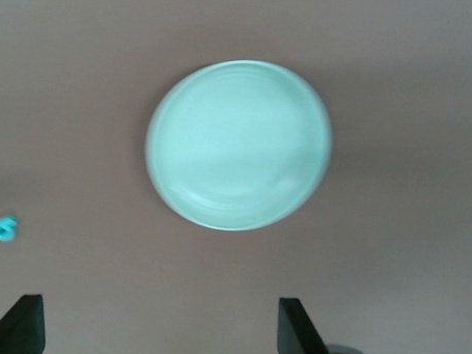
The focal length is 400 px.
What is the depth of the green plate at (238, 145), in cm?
44.1
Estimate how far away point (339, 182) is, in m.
0.492
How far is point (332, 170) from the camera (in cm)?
48.6
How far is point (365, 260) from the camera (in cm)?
53.7
